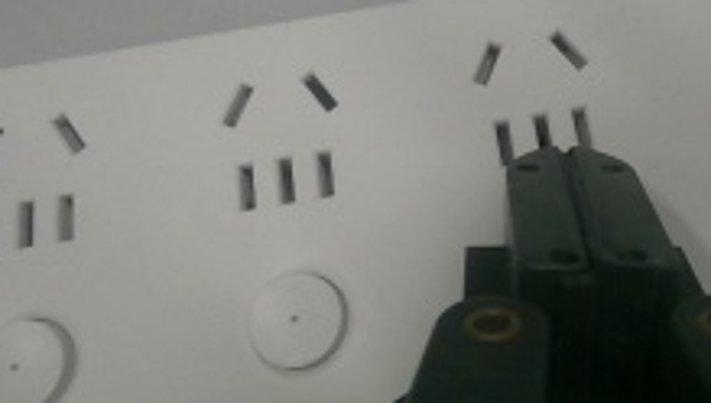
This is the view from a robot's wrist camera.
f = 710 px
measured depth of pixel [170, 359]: 114mm
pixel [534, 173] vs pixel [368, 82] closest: pixel [534, 173]
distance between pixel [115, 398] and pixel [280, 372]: 25mm
